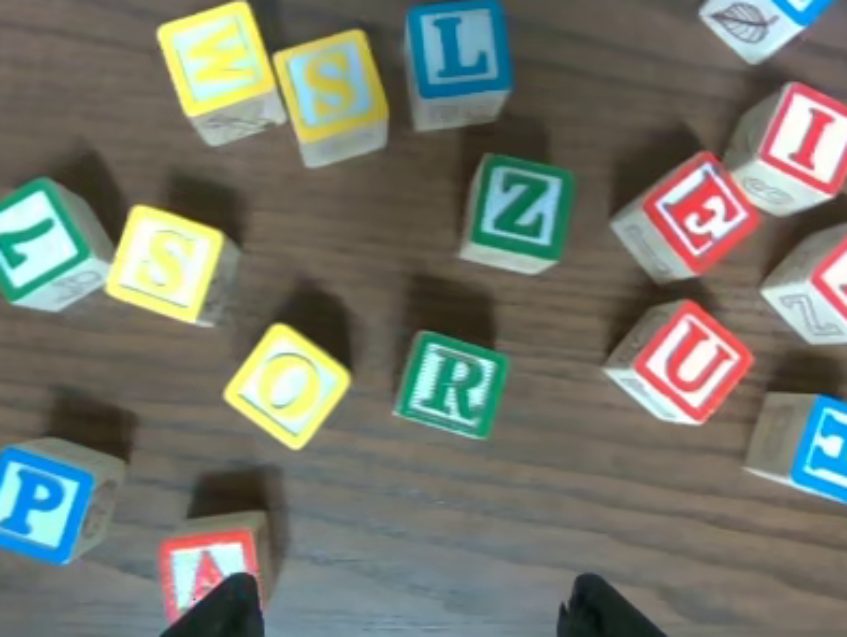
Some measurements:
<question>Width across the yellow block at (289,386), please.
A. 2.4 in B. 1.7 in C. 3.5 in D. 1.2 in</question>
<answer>D</answer>
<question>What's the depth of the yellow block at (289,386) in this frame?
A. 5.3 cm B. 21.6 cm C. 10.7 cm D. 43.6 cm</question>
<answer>B</answer>
